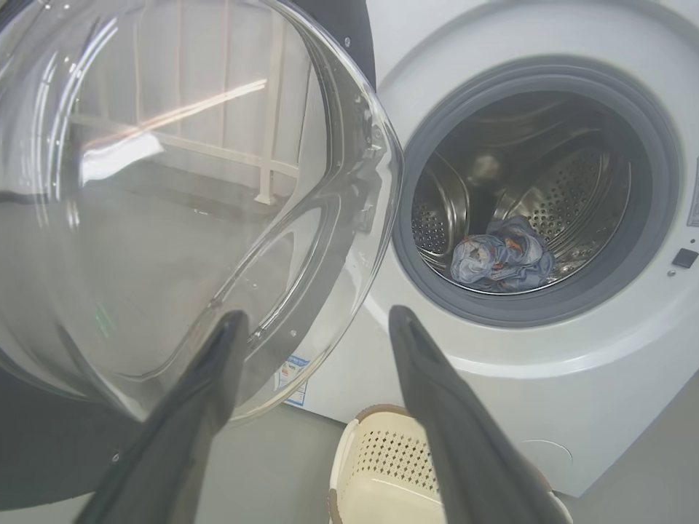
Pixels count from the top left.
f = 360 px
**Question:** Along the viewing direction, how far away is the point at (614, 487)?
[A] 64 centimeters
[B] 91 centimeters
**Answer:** [A] 64 centimeters

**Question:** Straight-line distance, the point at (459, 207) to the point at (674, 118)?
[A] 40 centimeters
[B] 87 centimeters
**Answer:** [A] 40 centimeters

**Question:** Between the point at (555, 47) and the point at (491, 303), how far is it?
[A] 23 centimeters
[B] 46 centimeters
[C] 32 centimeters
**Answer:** [C] 32 centimeters

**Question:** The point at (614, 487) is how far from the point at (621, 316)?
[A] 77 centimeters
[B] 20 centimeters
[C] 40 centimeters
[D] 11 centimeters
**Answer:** [C] 40 centimeters

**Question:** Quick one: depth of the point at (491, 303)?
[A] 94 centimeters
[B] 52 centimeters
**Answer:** [B] 52 centimeters

